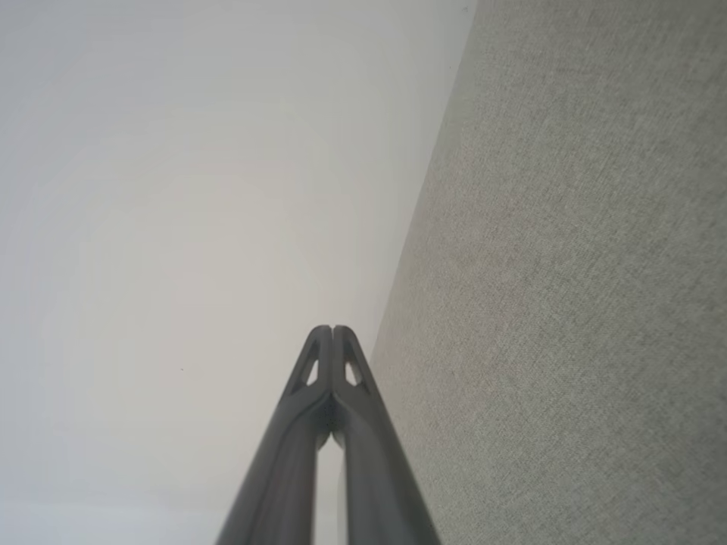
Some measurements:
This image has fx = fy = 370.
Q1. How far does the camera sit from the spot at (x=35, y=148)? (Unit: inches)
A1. 16.4 inches

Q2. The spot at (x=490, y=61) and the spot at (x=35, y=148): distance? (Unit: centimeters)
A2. 51.3 centimeters

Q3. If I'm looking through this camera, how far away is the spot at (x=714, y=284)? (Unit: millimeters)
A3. 121 millimeters

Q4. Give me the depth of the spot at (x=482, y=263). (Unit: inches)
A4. 9.7 inches

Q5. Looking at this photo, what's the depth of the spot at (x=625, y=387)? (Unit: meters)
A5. 0.146 meters

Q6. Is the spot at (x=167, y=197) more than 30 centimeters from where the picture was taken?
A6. yes

